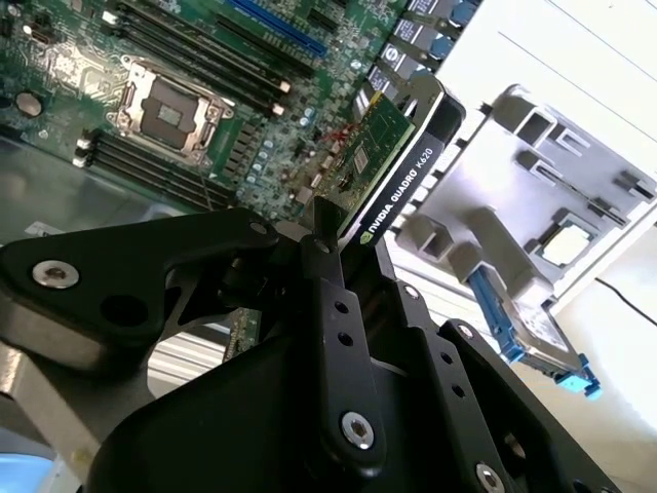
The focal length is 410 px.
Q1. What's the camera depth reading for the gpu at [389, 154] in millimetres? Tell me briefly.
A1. Looks like 125 millimeters.

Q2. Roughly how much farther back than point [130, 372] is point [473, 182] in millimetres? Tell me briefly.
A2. 370 millimeters.

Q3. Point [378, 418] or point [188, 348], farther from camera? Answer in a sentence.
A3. Point [188, 348] is the farther one.

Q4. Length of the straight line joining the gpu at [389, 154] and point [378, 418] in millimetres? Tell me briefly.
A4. ~82 millimeters

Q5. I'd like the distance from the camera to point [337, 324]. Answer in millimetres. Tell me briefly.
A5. Approximately 85 millimeters.

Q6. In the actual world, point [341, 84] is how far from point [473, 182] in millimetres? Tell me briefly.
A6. Around 180 millimeters.

